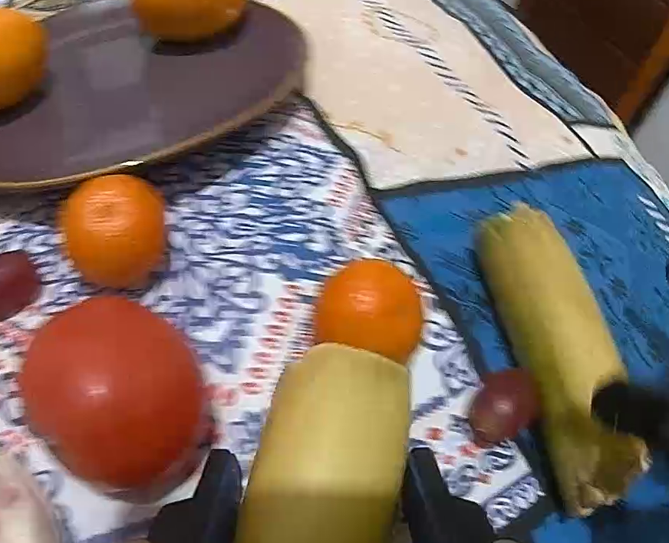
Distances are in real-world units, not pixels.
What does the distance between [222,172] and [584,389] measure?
0.153 meters

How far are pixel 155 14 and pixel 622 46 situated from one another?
1.926 m

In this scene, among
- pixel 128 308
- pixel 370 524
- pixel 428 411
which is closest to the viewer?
pixel 370 524

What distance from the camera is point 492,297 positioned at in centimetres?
17.2

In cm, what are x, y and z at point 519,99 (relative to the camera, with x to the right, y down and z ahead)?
(11.9, -11.5, 27.8)

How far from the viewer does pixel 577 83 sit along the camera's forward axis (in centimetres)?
33.0

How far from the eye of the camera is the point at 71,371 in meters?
0.089

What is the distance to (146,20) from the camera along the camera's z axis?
0.702ft

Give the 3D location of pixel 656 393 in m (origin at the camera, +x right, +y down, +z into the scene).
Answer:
(0.082, 0.028, 0.097)

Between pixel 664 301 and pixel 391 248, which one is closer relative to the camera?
pixel 391 248

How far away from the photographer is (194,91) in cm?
20.8

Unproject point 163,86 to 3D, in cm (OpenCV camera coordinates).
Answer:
(-8.2, -9.4, 21.0)

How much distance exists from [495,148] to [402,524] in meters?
0.194

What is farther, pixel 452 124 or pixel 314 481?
pixel 452 124

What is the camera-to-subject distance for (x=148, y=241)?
0.141 metres

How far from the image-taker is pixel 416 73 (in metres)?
0.264

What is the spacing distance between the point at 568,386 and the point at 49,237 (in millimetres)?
187

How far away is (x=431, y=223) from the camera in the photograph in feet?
0.623

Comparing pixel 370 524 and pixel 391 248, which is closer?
pixel 370 524

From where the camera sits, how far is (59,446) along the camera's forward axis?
85mm

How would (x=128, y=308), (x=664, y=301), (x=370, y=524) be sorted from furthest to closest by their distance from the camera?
(x=664, y=301)
(x=128, y=308)
(x=370, y=524)

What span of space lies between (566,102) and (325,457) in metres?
0.312
